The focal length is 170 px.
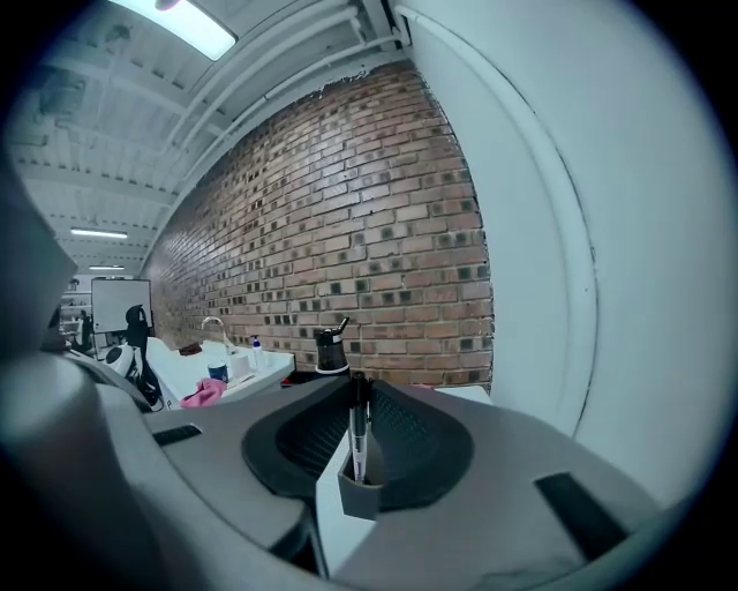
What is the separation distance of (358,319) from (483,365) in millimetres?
497

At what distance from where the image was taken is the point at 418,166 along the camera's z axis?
57.9 cm

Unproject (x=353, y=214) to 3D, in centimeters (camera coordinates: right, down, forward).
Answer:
(-5.3, -32.3, 66.9)

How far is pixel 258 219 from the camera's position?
33.46 inches

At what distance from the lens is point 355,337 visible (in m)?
0.680

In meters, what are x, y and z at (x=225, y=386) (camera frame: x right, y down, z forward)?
(-0.512, 0.335, 0.487)

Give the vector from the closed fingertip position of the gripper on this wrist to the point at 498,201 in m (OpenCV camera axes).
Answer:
(0.355, -0.296, 0.257)

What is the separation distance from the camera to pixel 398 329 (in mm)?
625

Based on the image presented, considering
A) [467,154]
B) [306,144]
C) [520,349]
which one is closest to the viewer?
[520,349]

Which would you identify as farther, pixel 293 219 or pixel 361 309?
pixel 293 219

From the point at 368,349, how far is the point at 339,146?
3.057 feet

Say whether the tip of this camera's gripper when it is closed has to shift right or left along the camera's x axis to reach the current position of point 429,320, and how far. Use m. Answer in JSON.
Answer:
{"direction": "right", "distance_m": 0.228}

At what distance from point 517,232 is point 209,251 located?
1.730 metres

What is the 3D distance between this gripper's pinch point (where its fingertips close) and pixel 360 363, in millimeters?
614

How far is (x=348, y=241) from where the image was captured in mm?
678

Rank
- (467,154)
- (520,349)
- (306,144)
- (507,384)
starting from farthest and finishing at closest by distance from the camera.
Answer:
(306,144)
(467,154)
(507,384)
(520,349)

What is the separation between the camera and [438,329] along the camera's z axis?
57.8 cm

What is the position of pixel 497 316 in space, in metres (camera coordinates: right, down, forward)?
(0.421, 0.074, 0.481)

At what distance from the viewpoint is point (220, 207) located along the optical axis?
100.6cm

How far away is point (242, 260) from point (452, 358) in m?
1.173

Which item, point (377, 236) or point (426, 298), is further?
point (377, 236)

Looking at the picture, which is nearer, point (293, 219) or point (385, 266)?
point (385, 266)

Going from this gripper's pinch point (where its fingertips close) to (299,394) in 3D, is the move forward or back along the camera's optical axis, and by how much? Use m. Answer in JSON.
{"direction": "back", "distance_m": 0.029}

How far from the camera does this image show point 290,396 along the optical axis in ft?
0.241

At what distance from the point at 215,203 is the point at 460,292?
1.767 metres

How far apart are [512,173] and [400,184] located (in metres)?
0.421

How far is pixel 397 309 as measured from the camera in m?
0.625
